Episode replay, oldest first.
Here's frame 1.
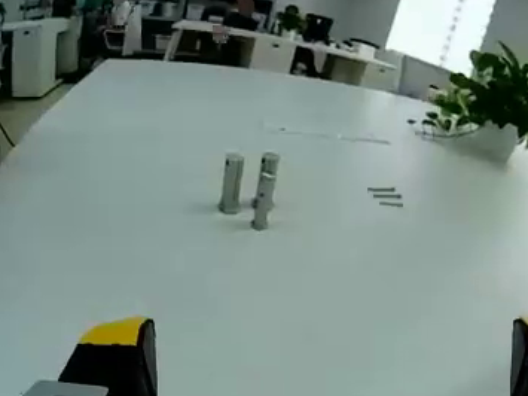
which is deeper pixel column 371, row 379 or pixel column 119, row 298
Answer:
Of pixel column 371, row 379 and pixel column 119, row 298, the one with the larger depth is pixel column 119, row 298.
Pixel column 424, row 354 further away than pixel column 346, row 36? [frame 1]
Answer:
No
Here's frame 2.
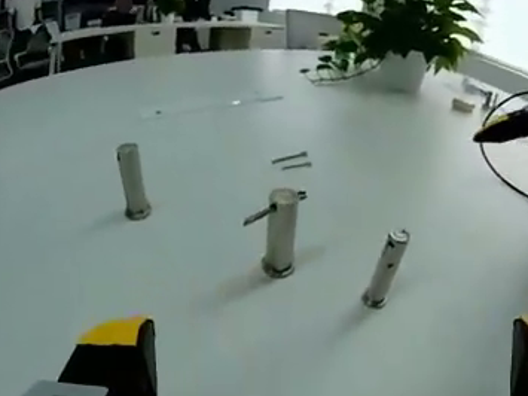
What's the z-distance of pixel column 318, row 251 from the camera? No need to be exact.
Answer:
The depth of pixel column 318, row 251 is 25 cm.
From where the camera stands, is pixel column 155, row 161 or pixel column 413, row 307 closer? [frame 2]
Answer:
Of pixel column 155, row 161 and pixel column 413, row 307, nearest the camera position is pixel column 413, row 307.
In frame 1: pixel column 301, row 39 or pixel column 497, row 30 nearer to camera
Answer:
Looking at pixel column 301, row 39 and pixel column 497, row 30, the camera sits closer to pixel column 497, row 30.
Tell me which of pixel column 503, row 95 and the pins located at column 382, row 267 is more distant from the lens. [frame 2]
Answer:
Of pixel column 503, row 95 and the pins located at column 382, row 267, the one with the larger depth is pixel column 503, row 95.
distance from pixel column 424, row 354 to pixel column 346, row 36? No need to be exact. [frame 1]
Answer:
The Euclidean distance from pixel column 424, row 354 to pixel column 346, row 36 measures 549 cm.
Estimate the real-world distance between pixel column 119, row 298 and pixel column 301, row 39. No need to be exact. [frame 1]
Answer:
The real-world distance between pixel column 119, row 298 and pixel column 301, row 39 is approximately 364 cm.
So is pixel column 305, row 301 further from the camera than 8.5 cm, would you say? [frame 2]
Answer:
Yes
